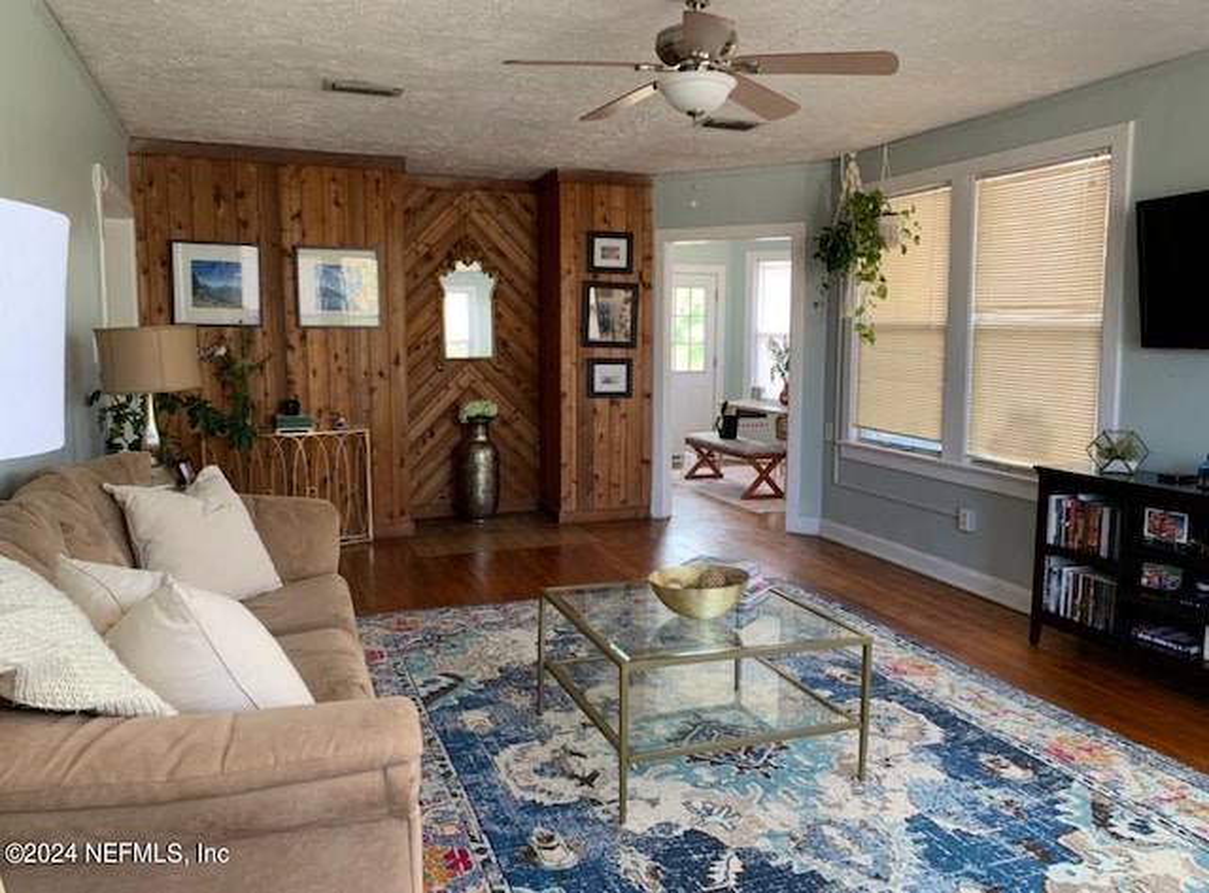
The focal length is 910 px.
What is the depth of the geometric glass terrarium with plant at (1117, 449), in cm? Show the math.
Edges: (1086, 451), (1149, 451)
Actual size: about 26.3 cm
Size in pixels = 1149 - 1086 = 63 px
Depth = focal length * actual size / size in pixels = 910 * 26.3 / 63 = 379.9 cm
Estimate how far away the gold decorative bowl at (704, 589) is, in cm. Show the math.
Edges: (647, 580), (748, 584)
Actual size: about 31.4 cm
Size in pixels = sqrt((748 - 647)^2 + (584 - 580)^2) = 101 px
Depth = focal length * actual size / size in pixels = 910 * 31.4 / 101 = 282.9 cm
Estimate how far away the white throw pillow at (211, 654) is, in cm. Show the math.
Edges: (167, 578), (296, 706)
Actual size: about 33.0 cm
Size in pixels = sqrt((296 - 167)^2 + (706 - 578)^2) = 182 px
Depth = focal length * actual size / size in pixels = 910 * 33.0 / 182 = 165.0 cm
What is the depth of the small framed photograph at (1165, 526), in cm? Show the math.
Edges: (1143, 526), (1189, 526)
Actual size: about 17.6 cm
Size in pixels = 1189 - 1143 = 46 px
Depth = focal length * actual size / size in pixels = 910 * 17.6 / 46 = 348.2 cm
